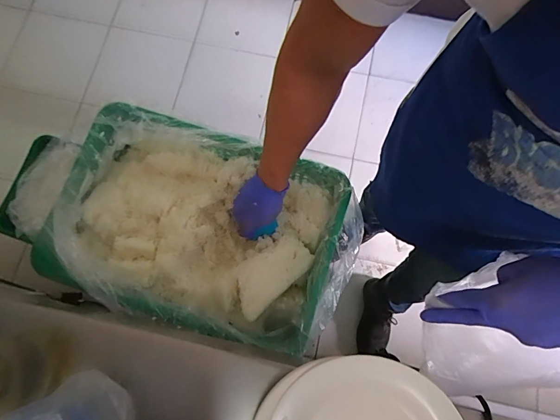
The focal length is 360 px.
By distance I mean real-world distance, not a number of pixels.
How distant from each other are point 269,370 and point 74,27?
5.024ft

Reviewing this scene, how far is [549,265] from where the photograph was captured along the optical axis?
13.94 inches

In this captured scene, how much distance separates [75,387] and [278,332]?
1.131 ft

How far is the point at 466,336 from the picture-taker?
1.459 ft

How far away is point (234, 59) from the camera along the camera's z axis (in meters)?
1.503

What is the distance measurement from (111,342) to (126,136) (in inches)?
14.73

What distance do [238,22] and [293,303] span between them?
128.2cm

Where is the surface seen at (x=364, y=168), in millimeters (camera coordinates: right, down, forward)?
(333, -166, 1407)

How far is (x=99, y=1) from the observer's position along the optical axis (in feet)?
5.056

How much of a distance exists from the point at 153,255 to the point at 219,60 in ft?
3.576

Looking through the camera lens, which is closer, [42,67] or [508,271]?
[508,271]

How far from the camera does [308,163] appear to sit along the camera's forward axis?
653mm

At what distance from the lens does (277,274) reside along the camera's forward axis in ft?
2.111

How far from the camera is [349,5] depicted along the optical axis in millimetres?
290

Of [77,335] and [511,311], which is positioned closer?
[511,311]

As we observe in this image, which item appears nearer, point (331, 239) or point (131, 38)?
point (331, 239)

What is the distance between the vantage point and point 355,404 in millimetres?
438

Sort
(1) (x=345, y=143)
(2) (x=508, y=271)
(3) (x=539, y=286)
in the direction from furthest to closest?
1. (1) (x=345, y=143)
2. (2) (x=508, y=271)
3. (3) (x=539, y=286)

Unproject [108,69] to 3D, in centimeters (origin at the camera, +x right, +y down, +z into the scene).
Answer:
(-71.7, -58.7, 148.6)

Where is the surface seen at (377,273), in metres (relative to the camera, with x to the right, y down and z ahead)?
(0.355, 0.231, 1.301)

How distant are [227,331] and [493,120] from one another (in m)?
0.484

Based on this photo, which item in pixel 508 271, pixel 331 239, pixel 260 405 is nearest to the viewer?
pixel 508 271

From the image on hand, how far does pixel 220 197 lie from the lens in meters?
0.697
